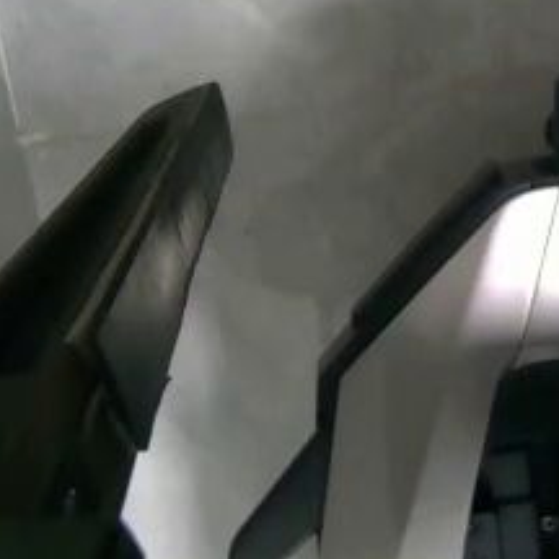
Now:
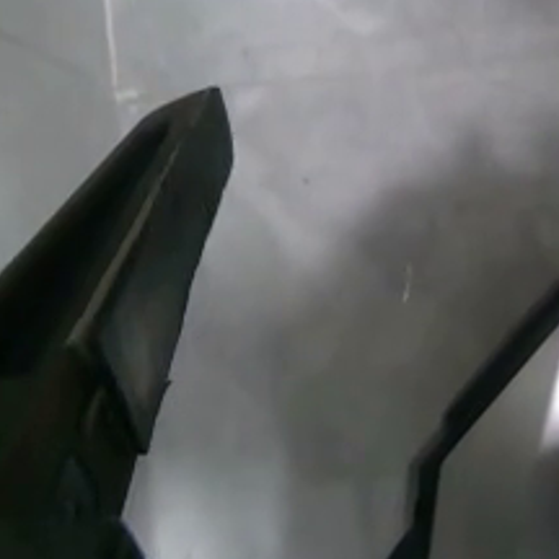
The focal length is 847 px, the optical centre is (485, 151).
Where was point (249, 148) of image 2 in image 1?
hidden
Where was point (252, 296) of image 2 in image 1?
[196, 344]
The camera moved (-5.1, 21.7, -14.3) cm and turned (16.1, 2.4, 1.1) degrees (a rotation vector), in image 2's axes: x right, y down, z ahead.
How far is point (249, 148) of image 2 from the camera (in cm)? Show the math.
Same point in image 1: hidden, so can't triangulate
Estimated depth ≈ 74.4 cm
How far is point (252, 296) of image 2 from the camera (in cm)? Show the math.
Same point in image 1: (196, 344)
Lens distortion: small
Corrected for the turn = (196, 344) rotated by (-16.1, -2.4, -1.1) degrees = (126, 632)
Disparity in y = 632 - 296 = 336 px
Pixels from centre = 632 - 151 = 481 px
Depth = (focal length · move down - pixels from centre · move ahead) / disparity = (847 · 21.7 - 481 · (-14.3)) / 336 = (18379.9 - (-6878.3)) / 336 = 25258.2 / 336 = 75.2 cm
